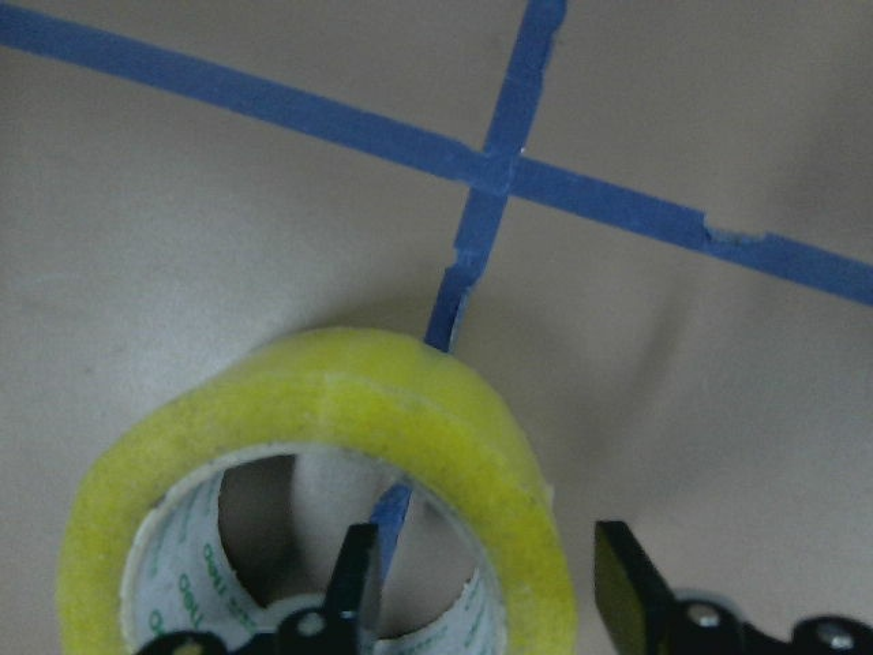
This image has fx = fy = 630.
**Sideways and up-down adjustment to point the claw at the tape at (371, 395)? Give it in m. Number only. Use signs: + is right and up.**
-0.025, +0.049

